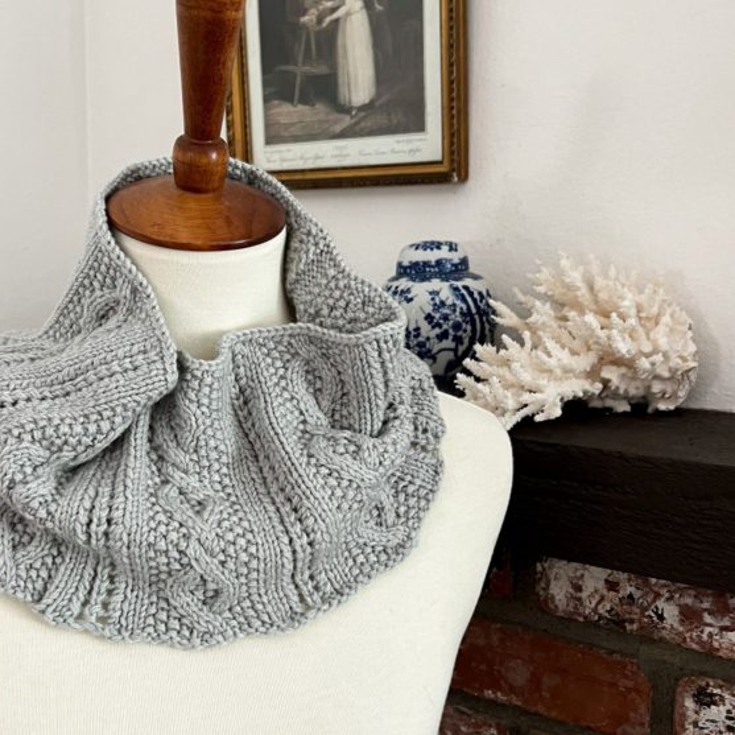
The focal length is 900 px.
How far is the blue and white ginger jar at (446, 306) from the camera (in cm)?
83.1
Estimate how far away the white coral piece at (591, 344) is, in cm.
76.3
